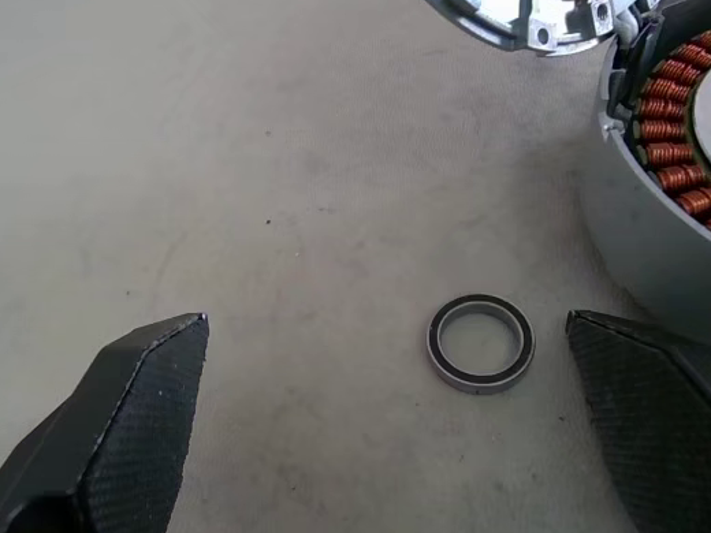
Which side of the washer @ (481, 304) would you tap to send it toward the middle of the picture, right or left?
right
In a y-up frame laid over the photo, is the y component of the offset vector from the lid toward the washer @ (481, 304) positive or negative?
negative
